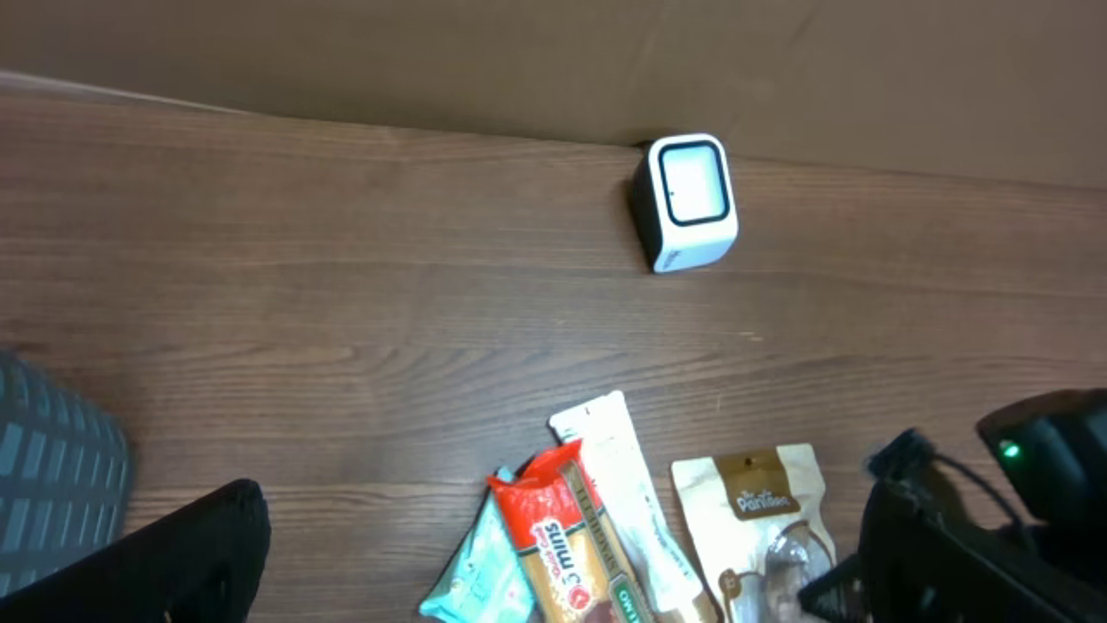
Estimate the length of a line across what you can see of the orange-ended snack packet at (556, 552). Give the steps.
Actual size: about 7.9 cm
Edges: (524, 566), (612, 530)
Size in the image = sqrt((612 - 524)^2 + (566 - 530)^2) = 95 px
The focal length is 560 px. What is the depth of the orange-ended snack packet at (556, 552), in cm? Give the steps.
Depth = focal length * actual size / size in the image = 560 * 7.9 / 95 = 46.6 cm
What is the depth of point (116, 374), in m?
0.478
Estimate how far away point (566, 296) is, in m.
0.589
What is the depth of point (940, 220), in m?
0.736
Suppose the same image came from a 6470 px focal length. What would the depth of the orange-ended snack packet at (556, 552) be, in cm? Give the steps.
Depth = focal length * actual size / size in the image = 6470 * 7.9 / 95 = 538.0 cm
